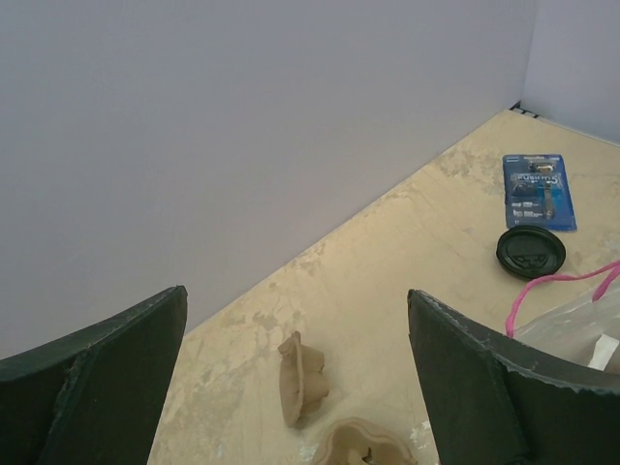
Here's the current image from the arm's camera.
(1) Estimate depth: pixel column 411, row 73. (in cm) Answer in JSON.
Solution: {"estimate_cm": 63.7}
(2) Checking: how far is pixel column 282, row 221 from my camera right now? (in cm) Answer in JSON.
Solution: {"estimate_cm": 64.5}
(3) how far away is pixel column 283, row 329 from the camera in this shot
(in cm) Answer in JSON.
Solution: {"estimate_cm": 61.1}
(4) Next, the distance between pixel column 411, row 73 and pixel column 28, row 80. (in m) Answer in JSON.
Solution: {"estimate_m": 0.534}
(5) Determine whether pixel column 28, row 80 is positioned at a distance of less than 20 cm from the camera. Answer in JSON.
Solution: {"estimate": false}
